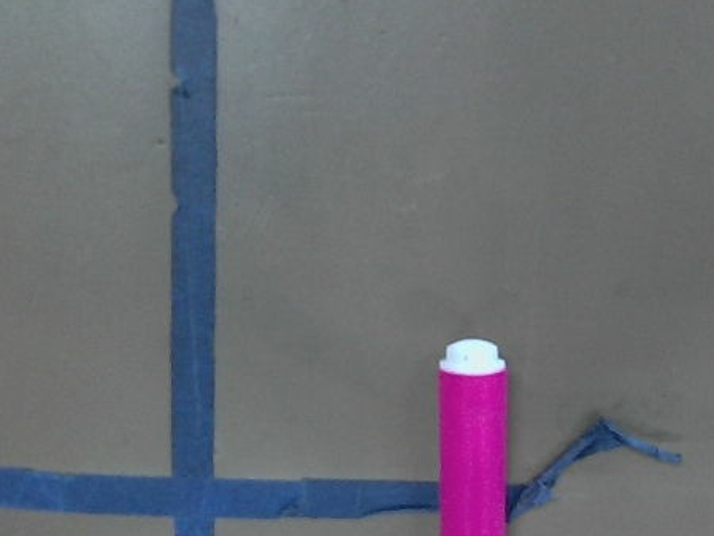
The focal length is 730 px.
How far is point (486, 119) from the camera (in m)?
0.169
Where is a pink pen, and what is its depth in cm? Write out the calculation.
Position in the image: (473, 375)
Edges: (441, 535), (505, 535)
Size in pixels = 505 - 441 = 64 px
True size: about 1.5 cm
Distance = focal length * true size / size in pixels = 730 * 1.5 / 64 = 17.1 cm
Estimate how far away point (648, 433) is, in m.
0.182
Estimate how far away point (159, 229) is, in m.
0.169
